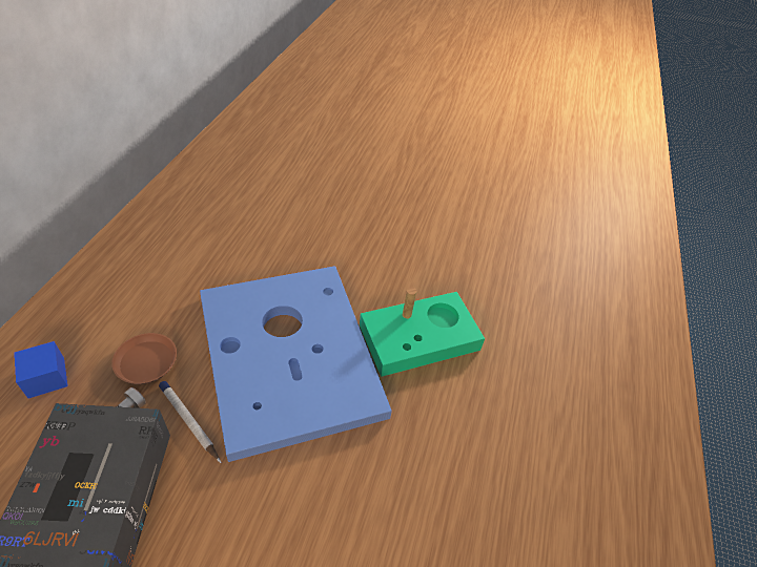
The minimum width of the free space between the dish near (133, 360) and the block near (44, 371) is 4.6 centimeters.
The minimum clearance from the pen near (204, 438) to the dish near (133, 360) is 0.5 centimeters.
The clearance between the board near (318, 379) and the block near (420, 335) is 0.6 centimeters.
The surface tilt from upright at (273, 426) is 90 deg.
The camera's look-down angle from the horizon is 47 deg.
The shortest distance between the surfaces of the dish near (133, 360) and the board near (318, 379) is 3.4 centimeters.
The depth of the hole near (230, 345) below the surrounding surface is 0.8 centimeters.
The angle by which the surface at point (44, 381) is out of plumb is 0 deg.
